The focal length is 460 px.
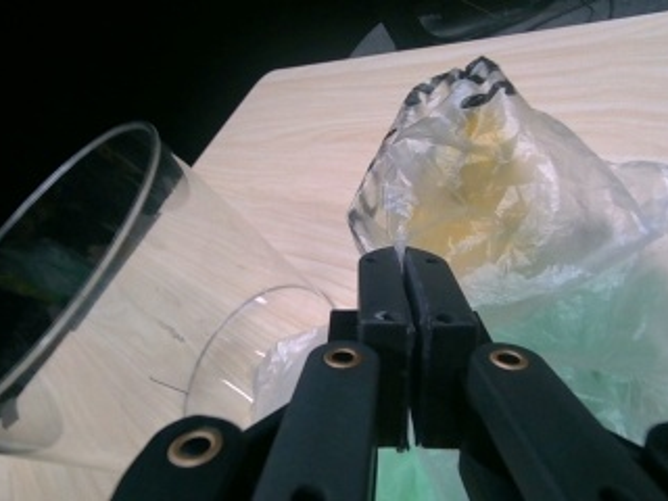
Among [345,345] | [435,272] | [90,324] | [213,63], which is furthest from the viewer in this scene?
[213,63]

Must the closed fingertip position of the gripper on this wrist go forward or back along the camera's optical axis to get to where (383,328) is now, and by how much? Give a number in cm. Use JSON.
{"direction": "back", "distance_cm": 3.4}

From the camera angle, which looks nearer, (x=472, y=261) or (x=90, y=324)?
(x=472, y=261)

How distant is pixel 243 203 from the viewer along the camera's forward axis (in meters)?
0.458

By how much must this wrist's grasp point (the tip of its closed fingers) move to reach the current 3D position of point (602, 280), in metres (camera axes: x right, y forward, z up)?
(0.067, 0.020, -0.003)

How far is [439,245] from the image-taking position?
0.445 ft

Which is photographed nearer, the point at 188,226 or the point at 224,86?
the point at 188,226

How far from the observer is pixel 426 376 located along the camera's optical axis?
7.6 cm

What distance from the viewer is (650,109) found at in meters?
0.249

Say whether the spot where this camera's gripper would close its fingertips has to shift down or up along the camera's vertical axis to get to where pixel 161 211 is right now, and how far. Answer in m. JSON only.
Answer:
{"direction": "up", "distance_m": 0.022}

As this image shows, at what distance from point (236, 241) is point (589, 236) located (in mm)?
162

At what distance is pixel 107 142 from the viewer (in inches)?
10.01

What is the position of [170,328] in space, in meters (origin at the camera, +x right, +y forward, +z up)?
(-0.068, 0.191, -0.033)

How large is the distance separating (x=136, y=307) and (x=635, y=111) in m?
0.282

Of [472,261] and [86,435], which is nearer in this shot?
[472,261]

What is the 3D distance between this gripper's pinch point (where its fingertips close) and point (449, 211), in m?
0.038

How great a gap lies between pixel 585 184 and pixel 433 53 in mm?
320

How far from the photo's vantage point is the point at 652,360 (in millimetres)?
145

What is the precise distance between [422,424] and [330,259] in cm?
26.2

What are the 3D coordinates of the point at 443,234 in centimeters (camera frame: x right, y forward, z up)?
(3.3, 13.6, 0.5)

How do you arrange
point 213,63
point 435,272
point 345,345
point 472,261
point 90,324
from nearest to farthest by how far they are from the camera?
point 345,345, point 435,272, point 472,261, point 90,324, point 213,63

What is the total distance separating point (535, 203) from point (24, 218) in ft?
0.915

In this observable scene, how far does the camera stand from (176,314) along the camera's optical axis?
0.632 feet

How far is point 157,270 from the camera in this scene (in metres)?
0.181

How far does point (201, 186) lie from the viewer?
8.66 inches

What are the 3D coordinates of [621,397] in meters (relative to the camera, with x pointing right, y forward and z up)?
(0.098, 0.151, -0.050)

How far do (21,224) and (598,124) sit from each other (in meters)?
0.347
